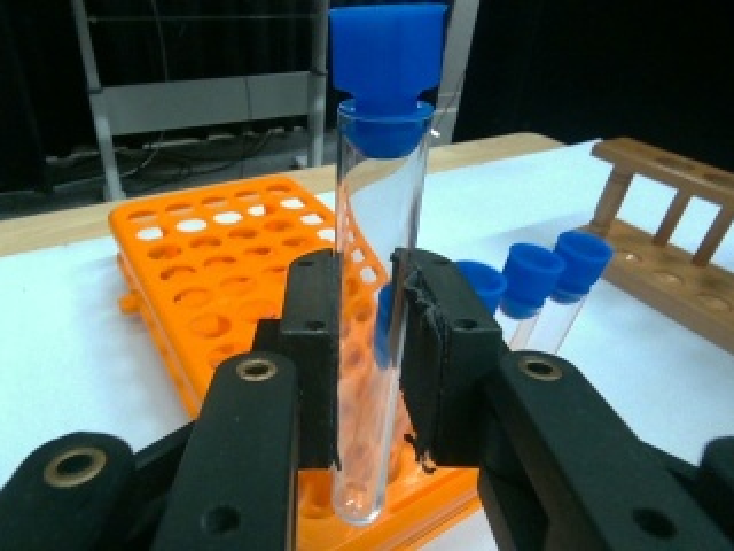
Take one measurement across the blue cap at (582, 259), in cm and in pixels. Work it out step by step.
True size ≈ 2.0 cm
Edges: (581, 298), (584, 234)
Size in the image = √((584 - 581)² + (298 - 234)²) = 64 px
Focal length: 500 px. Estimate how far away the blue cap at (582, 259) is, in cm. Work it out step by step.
Depth = focal length · true size / size in the image = 500 · 2.0 / 64 = 15.6 cm
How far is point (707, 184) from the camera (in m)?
0.283
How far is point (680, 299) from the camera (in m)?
0.311
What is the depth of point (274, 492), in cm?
5.1
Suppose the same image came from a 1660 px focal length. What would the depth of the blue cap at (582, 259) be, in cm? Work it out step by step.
Depth = focal length · true size / size in the image = 1660 · 2.0 / 64 = 51.9 cm
